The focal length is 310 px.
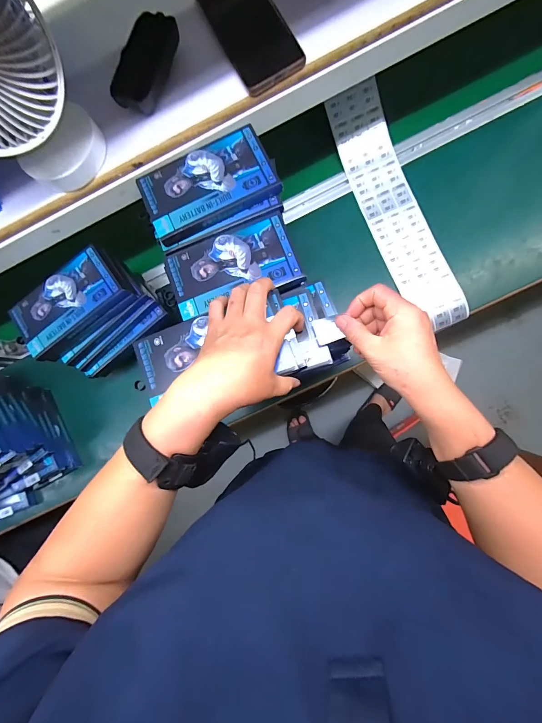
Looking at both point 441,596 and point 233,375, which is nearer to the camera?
point 441,596

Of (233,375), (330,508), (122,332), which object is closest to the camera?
(330,508)

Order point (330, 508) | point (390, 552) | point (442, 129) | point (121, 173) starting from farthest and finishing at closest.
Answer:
point (442, 129)
point (121, 173)
point (330, 508)
point (390, 552)

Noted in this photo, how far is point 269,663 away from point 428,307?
1.732 ft

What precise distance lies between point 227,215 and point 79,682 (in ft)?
1.369

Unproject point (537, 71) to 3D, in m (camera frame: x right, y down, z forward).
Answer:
(0.471, -0.513, 0.543)

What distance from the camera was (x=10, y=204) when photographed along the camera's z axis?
39.7cm

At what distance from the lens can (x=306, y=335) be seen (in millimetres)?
368

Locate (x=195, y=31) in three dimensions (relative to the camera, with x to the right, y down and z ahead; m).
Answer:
(-0.091, -0.397, 0.370)

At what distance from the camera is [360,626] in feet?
0.554

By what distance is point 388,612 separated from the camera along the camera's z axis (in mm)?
171

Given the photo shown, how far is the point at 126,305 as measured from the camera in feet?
1.543

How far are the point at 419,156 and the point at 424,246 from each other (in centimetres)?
17.8

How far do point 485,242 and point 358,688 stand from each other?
661 mm

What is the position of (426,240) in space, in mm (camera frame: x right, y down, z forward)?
(277, -216, 550)

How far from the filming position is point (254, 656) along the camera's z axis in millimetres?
164

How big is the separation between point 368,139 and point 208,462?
0.610 meters

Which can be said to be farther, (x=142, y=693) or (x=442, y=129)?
(x=442, y=129)

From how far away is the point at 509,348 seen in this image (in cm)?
116.7

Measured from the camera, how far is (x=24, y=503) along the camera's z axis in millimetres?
587

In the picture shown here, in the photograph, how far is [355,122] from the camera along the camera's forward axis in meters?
0.549

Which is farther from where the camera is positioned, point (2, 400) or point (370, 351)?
point (2, 400)

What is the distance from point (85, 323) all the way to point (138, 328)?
77mm
